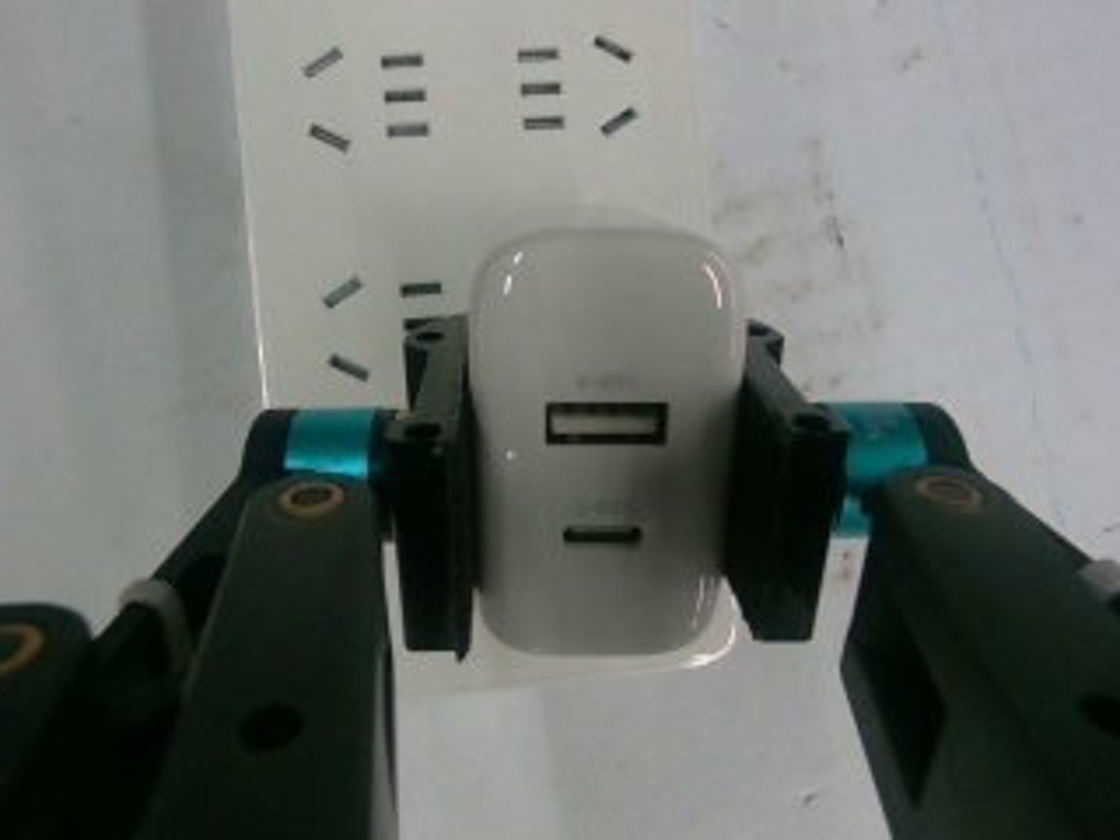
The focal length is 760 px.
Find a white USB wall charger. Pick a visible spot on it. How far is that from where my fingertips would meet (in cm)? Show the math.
Where the fingertips would meet: pixel (584, 463), depth ≈ 11.2 cm
White USB wall charger: pixel (603, 323), depth ≈ 9.3 cm
Forward = object depth − fingertip depth = 9.3 − 11.2 = -1.9 cm
Right of the fingertips ≈ 0.1 cm
Down from the fingertips ≈ -1.8 cm
Total distance = √(forward² + right² + down²) = √((-1.9)² + 0.1² + (-1.8)²) = 2.6 cm
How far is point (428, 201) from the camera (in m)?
0.139
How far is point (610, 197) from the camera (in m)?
0.142
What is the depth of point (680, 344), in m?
0.094
